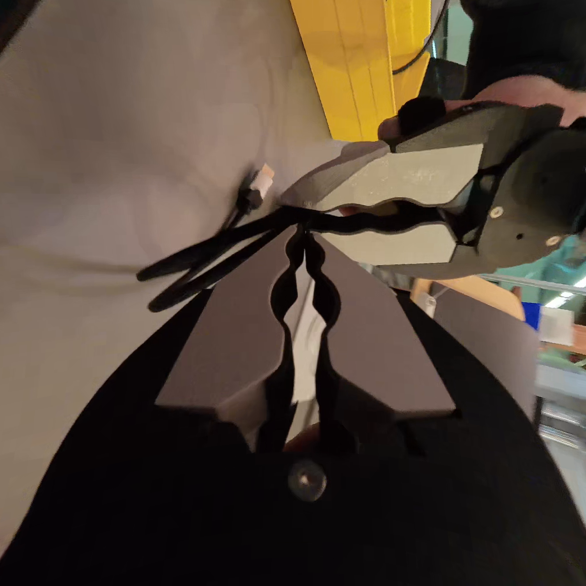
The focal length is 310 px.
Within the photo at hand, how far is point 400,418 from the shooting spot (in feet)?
0.212

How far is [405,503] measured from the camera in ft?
0.163

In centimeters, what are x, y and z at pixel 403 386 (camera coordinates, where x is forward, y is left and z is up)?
(7.0, -2.4, -2.0)

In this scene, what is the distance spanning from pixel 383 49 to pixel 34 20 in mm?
292

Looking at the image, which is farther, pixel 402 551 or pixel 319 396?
pixel 319 396

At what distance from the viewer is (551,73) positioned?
154 millimetres

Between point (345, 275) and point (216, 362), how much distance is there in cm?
4.9

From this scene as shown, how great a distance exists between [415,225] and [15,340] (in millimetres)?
220

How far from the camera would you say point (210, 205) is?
274 millimetres

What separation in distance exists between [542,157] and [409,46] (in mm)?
477

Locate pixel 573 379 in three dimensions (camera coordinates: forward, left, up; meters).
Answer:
(3.301, -2.987, -0.894)

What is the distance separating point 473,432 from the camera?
62mm

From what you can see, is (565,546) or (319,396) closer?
(565,546)

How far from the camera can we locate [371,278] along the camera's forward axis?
10.1 cm

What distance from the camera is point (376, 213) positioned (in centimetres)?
17.3

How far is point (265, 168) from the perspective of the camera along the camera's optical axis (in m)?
0.315

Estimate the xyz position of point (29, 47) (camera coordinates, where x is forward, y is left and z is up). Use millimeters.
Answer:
(148, 128, 120)

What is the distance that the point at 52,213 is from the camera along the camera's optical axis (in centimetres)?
17.6

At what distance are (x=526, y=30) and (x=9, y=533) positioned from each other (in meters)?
0.406

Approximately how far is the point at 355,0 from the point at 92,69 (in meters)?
0.247
